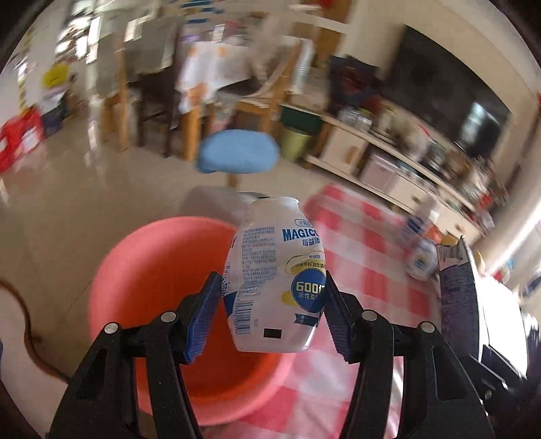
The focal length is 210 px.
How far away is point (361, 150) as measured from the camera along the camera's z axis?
4.144 feet

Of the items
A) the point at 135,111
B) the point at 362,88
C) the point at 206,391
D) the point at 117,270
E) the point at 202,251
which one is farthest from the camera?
the point at 135,111

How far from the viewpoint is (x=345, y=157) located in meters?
1.337

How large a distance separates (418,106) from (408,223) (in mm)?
1398

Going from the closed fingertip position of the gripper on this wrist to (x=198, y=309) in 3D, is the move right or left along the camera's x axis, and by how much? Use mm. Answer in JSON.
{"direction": "left", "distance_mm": 31}

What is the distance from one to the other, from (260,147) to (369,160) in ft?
3.272

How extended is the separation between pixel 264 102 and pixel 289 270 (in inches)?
49.92

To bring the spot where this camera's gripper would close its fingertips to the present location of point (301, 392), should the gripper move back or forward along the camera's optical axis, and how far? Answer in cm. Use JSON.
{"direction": "forward", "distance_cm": 3.9}

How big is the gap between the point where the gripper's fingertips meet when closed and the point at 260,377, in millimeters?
105

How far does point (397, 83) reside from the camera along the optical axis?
1.057 metres

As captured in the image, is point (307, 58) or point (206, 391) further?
point (307, 58)

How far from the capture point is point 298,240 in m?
0.109

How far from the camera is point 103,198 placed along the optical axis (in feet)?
2.800

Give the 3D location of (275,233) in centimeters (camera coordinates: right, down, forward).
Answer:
(0.2, 0.5, 11.3)

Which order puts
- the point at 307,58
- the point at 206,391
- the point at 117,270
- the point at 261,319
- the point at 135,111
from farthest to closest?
the point at 135,111, the point at 307,58, the point at 117,270, the point at 206,391, the point at 261,319

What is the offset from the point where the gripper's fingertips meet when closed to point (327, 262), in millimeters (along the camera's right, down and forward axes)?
(88, 27, 188)

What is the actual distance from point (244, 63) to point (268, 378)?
1323mm

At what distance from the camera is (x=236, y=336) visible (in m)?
0.092

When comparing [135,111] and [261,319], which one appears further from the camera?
[135,111]

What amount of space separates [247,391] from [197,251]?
0.178 meters

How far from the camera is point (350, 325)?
70mm

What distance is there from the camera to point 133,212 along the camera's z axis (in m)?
0.852

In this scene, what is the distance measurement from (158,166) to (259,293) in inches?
51.69

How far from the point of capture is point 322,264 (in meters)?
0.103

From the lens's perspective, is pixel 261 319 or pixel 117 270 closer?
pixel 261 319

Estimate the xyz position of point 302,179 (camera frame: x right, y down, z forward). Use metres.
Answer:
(0.208, -0.297, 1.391)

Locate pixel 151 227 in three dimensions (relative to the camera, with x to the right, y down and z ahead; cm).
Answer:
(-14.1, 0.5, 21.5)
